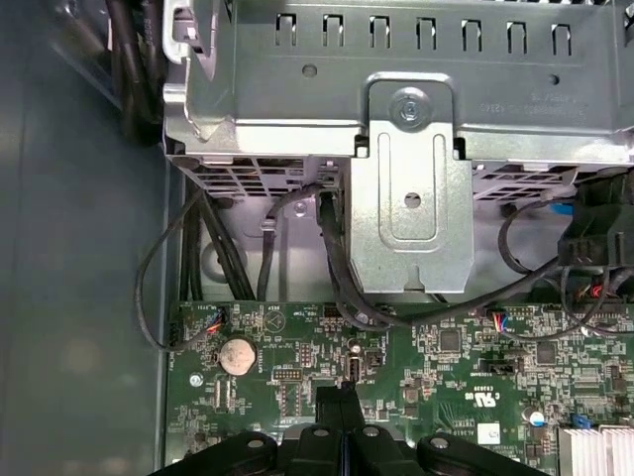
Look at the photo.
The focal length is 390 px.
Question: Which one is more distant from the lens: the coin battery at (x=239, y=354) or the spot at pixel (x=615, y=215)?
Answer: The coin battery at (x=239, y=354)

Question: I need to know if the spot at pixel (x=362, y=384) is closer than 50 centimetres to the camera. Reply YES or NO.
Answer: YES

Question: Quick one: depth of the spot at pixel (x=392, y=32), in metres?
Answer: Roughly 0.158 metres

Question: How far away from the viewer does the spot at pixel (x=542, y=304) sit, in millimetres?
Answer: Roughly 234 millimetres

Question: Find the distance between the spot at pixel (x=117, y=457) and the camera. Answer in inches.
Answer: Roughly 6.7 inches

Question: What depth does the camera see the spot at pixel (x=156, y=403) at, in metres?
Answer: Roughly 0.214 metres

